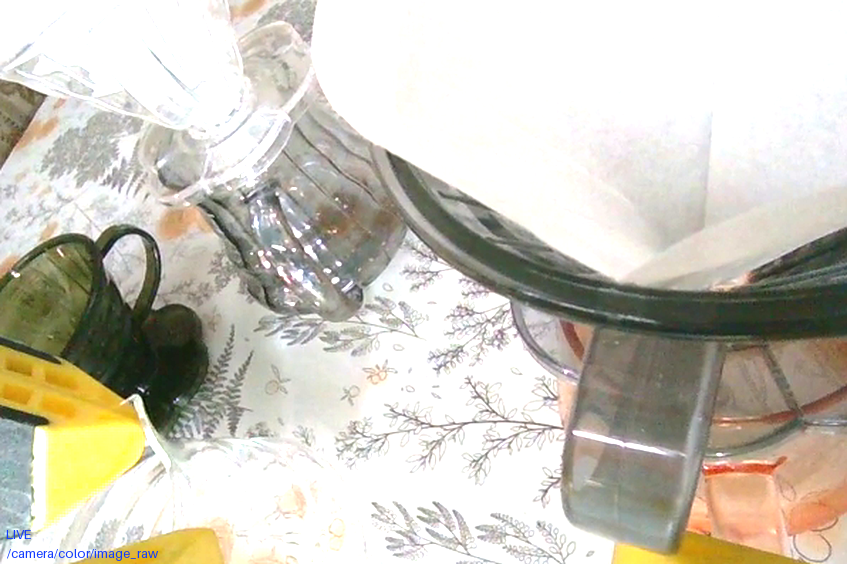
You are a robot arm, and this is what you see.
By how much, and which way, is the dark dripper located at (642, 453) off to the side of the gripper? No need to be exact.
Right: 3 cm
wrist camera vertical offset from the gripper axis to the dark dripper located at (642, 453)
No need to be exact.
Up: 3 cm
